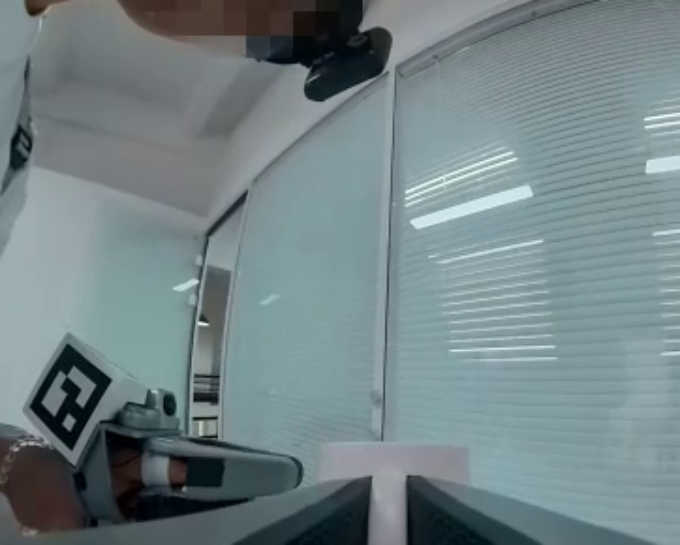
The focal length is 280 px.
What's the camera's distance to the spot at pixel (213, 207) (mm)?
~3111 mm
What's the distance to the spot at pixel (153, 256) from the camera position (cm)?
~280.4 cm
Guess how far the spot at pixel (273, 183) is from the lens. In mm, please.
~1937 mm
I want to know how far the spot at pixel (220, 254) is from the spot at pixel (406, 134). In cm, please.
~232.8 cm
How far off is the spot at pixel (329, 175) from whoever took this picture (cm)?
~135.7 cm
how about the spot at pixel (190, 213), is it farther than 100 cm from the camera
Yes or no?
Yes
